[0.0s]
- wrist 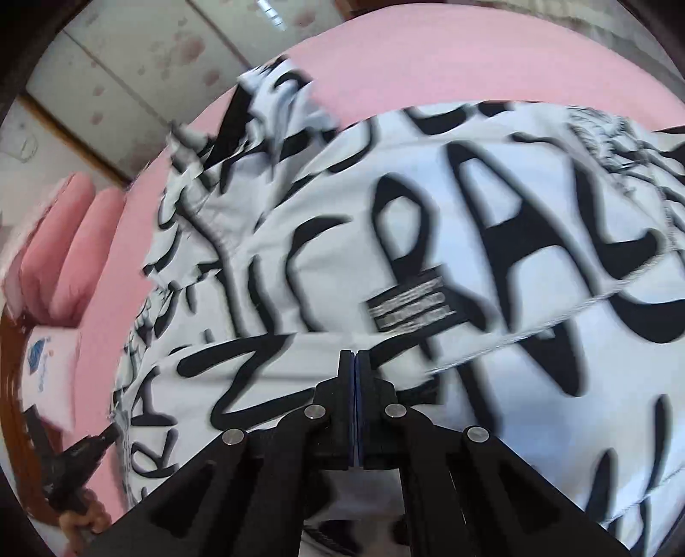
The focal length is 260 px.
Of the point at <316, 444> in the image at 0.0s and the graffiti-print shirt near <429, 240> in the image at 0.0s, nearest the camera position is the point at <316, 444> in the image at 0.0s.
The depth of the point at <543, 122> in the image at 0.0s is 11.4cm.
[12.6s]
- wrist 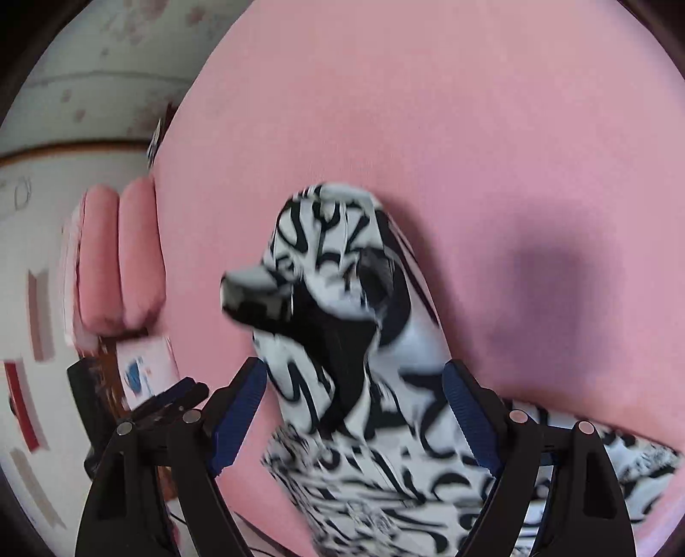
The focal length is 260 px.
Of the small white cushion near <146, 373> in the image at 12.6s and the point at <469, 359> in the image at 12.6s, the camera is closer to the point at <469, 359> in the image at 12.6s.
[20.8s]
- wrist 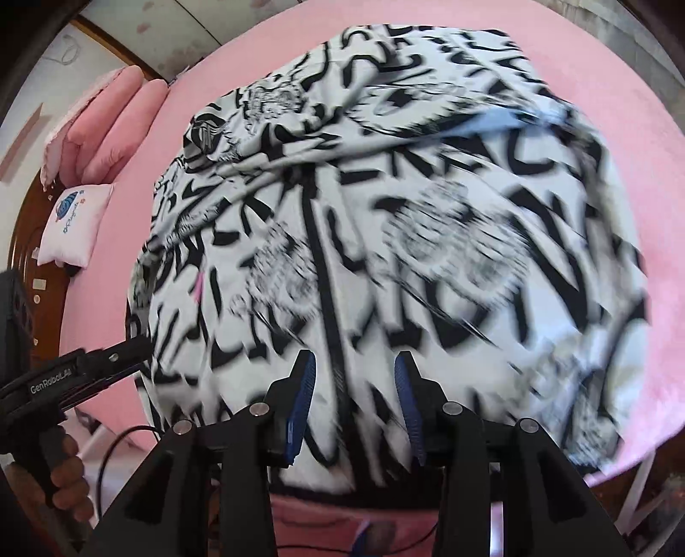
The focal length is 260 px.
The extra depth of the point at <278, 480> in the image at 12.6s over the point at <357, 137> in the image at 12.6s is 22.2cm.
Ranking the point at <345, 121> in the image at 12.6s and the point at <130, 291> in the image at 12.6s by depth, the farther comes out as the point at <130, 291> in the image at 12.6s.
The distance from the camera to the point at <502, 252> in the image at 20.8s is 16.8cm.
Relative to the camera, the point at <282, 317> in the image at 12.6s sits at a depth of 28.2cm.
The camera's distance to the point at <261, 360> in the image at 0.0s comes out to 14.7cm.
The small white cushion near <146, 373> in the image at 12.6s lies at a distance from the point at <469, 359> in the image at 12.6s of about 124.3cm.
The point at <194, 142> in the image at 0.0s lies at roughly 24.3cm from the camera.
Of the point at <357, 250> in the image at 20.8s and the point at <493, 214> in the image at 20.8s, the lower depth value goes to the point at <493, 214> in the image at 20.8s.
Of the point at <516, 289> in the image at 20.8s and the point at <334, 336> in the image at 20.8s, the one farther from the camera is the point at <334, 336> in the image at 20.8s.
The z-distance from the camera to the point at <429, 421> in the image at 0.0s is 7.1cm.
